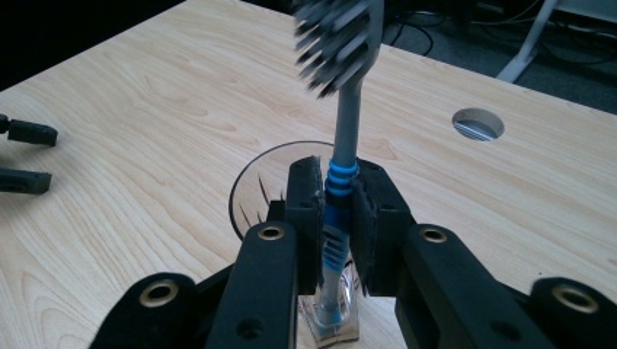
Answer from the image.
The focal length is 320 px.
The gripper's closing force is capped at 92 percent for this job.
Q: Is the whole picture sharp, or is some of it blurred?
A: Some of it is blurred, most noticeably the bristles near the top edge.
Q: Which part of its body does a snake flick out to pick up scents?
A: A snake flicks out its tongue to pick up scents.
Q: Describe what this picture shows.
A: A black robot gripper holds a blue and grey toothbrush upright near a clear glass on a light wood-grain desk.
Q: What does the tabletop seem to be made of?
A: Light wood or wood-look laminate
Q: Compare the toothbrush located at <342, 109> with pixel <152, 173>: which one is closer to the camera?
A: the toothbrush located at <342, 109>
Q: In three-dimensional space, how far apart are pixel <32, 282> and the toothbrush located at <342, 109>?
A: 31.0 centimetres
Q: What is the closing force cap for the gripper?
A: The closing force is capped at 92 percent.
Q: Range to pixel <614, 189>?
A: 26.3 centimetres
